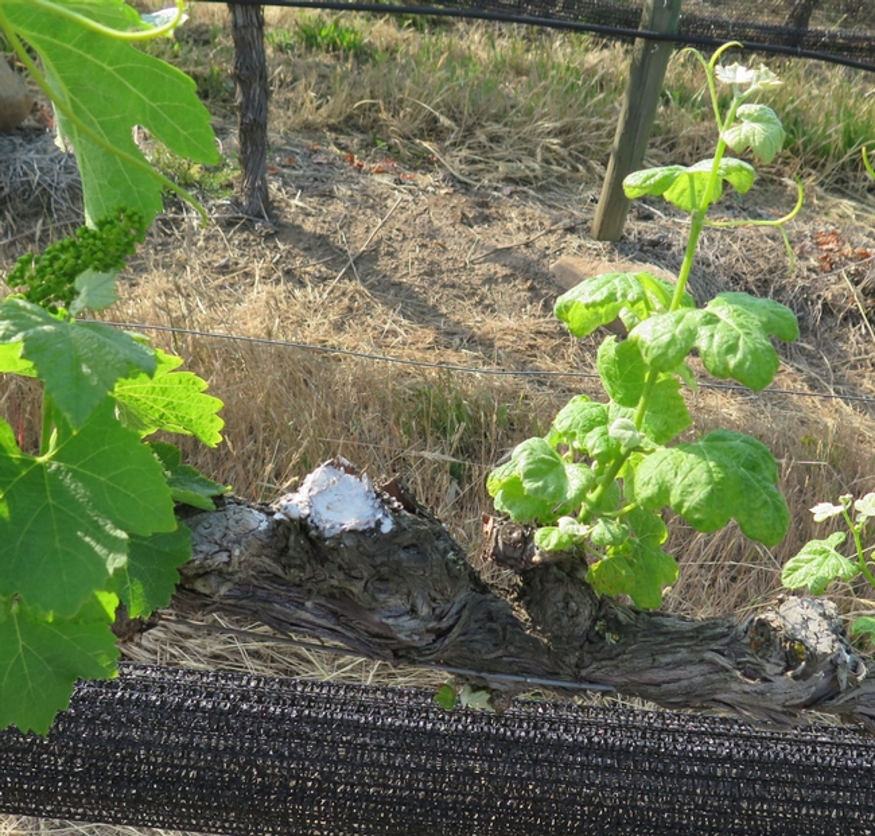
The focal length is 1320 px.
distance from camera to the leaf stem at pixel [47, 426]? A rough figure will do.
Answer: 84 centimeters.
Let me know the depth of the green flower cluster at pixel [77, 259]. A rough figure will do.
Answer: It's 76 centimeters away.
From where this photo was taken, how far away is the green grape leaf at pixel [720, 337]? A rough figure will do.
Answer: 86 centimeters, roughly.
depth from camera for pixel [67, 661]
A rough figure will do.
Answer: About 86 centimeters from the camera.
By how much does the camera's distance to pixel [422, 610] exceed its distance to pixel [753, 333]? A rough figure will do.
Answer: Roughly 14 centimeters.
Is the horizontal wire at pixel [380, 660] less than 250 centimeters away from where the picture was taken? True or false?
Answer: True
